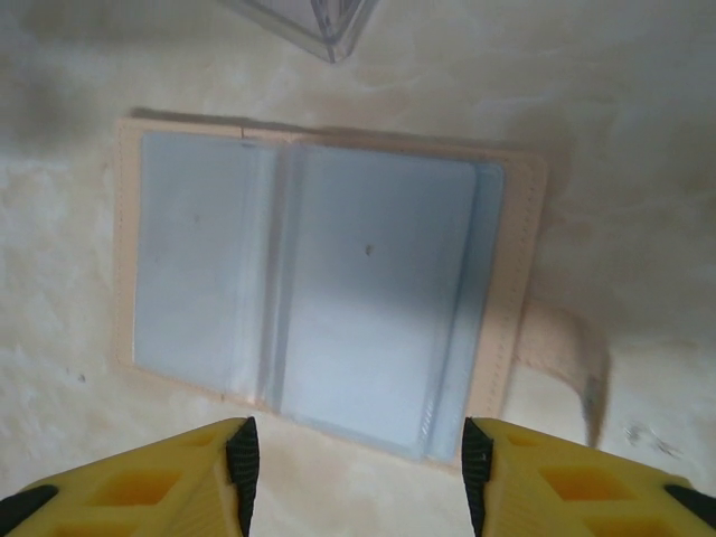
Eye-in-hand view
1. does the spot at pixel (427, 154) sit further than 10 cm away from the lens
A. Yes
B. No
A.
2. Pick the nearer of the spot at pixel (151, 107) and the spot at pixel (31, 169).
A. the spot at pixel (151, 107)
B. the spot at pixel (31, 169)
A.
3. Not the pixel distance, the real one: how far is the spot at pixel (140, 22) from the spot at pixel (31, 169)?
A. 8.8 cm
B. 26.6 cm
C. 46.2 cm
D. 15.3 cm
A.
4. From the camera, how far is the spot at pixel (474, 465)?
A. 8.5 cm
B. 5.8 cm
A.
